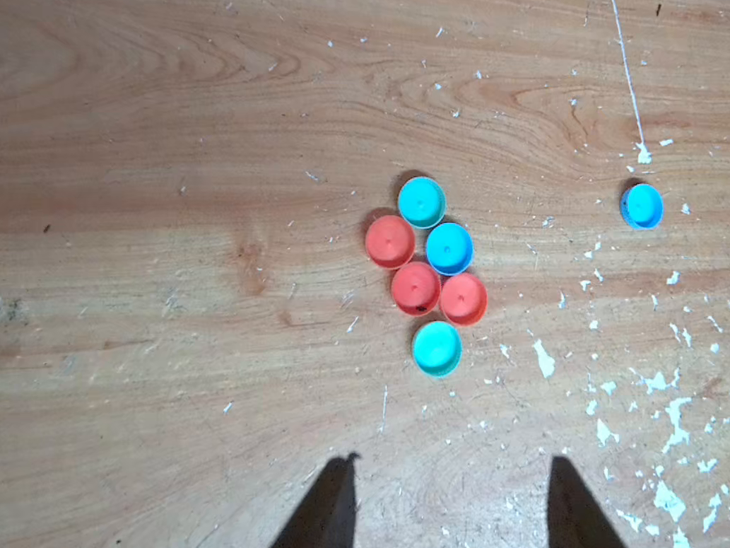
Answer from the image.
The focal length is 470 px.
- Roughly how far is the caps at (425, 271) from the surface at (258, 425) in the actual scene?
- About 107 mm.
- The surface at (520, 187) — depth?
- About 267 mm.
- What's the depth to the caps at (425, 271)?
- About 255 mm.
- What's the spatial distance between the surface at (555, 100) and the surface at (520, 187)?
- About 59 mm.
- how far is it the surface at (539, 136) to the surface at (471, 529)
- About 207 mm.
